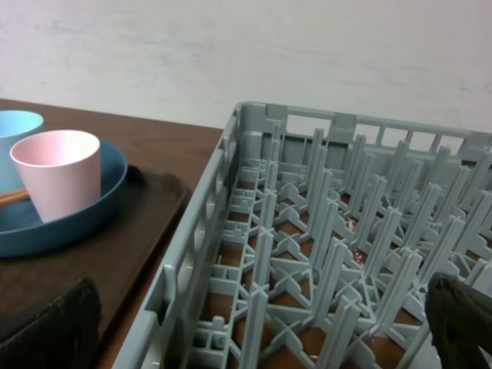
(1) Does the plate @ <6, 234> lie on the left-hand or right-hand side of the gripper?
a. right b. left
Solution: b.
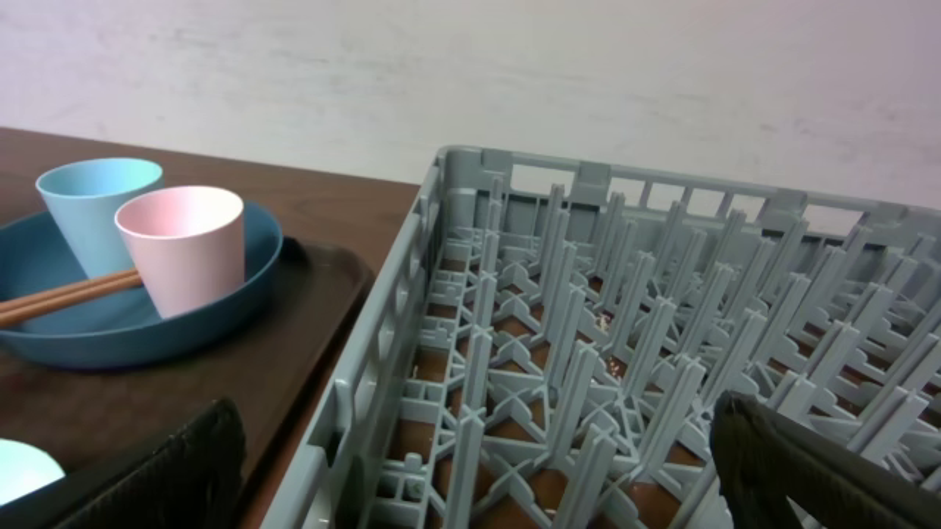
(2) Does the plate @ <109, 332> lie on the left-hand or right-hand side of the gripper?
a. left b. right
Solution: a.
